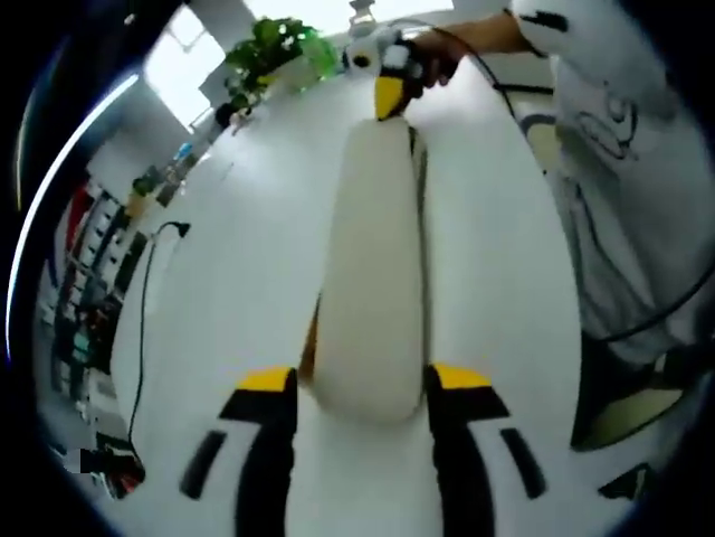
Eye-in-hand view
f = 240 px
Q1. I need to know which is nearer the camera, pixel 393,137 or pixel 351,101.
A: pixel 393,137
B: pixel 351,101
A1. A

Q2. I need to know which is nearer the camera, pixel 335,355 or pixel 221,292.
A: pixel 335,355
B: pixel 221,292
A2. A

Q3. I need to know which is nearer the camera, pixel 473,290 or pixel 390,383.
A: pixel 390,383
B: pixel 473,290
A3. A

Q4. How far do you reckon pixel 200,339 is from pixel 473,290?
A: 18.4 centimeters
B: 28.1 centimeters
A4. B

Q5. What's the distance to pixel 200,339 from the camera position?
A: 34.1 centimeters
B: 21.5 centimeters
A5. B

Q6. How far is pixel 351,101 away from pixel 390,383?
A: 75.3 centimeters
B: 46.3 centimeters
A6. B

